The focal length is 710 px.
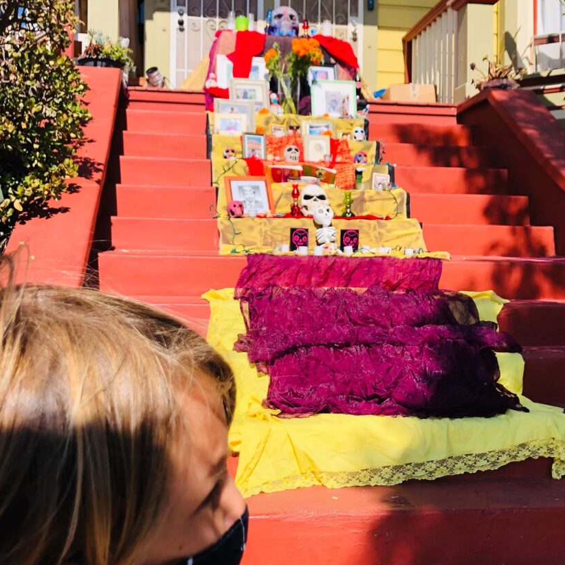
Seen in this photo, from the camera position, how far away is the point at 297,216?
200 inches

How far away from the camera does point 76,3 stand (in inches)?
259

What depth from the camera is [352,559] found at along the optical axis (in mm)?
2480

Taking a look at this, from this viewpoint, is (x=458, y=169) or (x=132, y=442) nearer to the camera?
(x=132, y=442)

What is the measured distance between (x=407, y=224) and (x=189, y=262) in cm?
163

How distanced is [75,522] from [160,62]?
8.64 meters

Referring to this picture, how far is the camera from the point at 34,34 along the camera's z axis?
406cm

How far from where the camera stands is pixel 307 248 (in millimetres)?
4592

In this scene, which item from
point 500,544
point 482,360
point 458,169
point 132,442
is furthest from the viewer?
point 458,169

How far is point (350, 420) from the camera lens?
9.15 feet

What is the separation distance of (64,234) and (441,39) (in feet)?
18.4

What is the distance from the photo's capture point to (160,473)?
0.57m

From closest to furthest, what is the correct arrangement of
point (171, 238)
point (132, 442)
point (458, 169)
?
point (132, 442) < point (171, 238) < point (458, 169)

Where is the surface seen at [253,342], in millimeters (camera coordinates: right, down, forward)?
(-135, 279, 3306)

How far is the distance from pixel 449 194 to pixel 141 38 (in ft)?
17.6

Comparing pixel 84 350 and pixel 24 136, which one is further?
pixel 24 136

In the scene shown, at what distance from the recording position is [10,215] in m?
3.75

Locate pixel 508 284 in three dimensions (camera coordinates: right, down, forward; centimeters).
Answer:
(132, 1, 410)

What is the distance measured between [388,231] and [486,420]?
2175 mm

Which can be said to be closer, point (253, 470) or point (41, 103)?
point (253, 470)

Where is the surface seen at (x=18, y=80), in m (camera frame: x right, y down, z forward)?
(-1.44, -1.10, 3.90)

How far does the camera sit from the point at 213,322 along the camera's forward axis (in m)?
3.58

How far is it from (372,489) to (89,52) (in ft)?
15.0
